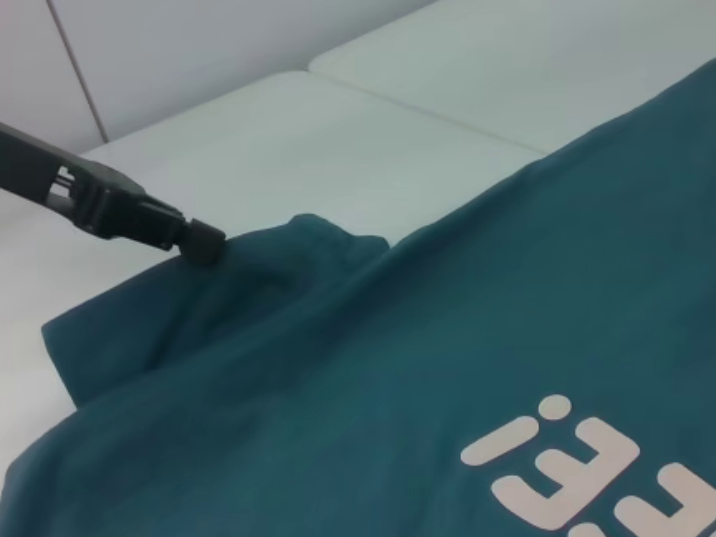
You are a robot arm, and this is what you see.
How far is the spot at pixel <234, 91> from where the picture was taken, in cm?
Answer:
89.6
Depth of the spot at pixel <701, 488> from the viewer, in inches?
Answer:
14.3
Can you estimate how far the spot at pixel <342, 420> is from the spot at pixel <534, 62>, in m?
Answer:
0.425
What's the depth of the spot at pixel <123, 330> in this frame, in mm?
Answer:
534
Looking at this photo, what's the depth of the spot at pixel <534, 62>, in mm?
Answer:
778
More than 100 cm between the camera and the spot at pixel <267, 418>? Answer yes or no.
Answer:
no
